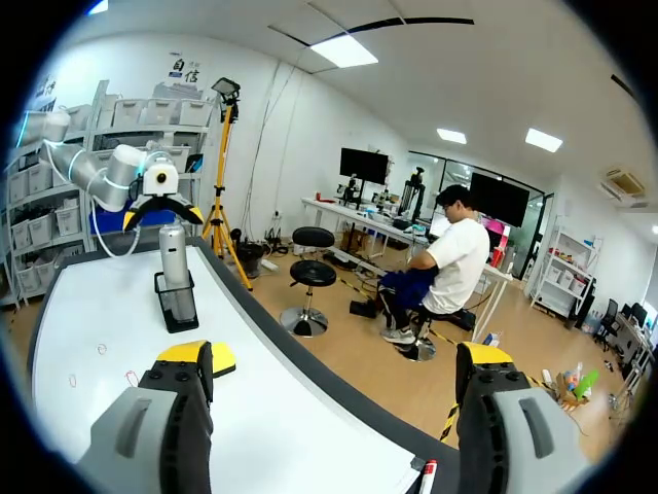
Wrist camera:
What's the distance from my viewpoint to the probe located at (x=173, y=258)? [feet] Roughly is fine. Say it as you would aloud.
One foot.
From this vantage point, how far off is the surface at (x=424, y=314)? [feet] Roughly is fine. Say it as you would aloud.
Five feet.
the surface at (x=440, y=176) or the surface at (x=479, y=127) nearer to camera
The surface at (x=479, y=127).
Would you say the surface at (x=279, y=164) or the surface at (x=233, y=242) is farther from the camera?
The surface at (x=279, y=164).
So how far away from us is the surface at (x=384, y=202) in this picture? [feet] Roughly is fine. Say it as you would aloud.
Nine feet.
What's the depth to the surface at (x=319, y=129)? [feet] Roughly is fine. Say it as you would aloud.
Ten feet.
